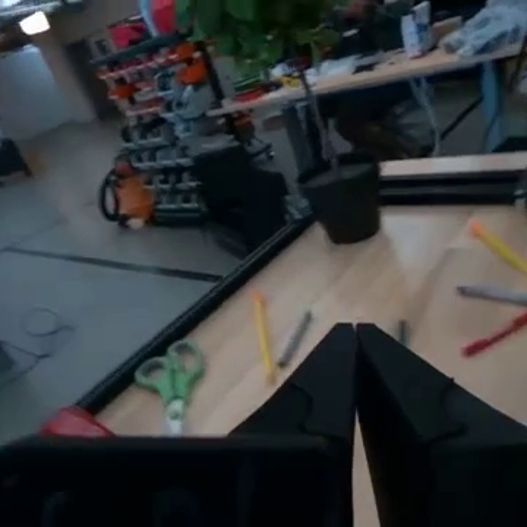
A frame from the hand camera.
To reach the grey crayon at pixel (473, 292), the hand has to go right.
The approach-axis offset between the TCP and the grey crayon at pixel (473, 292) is 0.357 meters.
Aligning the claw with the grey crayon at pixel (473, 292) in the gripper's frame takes 0.148 meters right and 0.136 meters down.
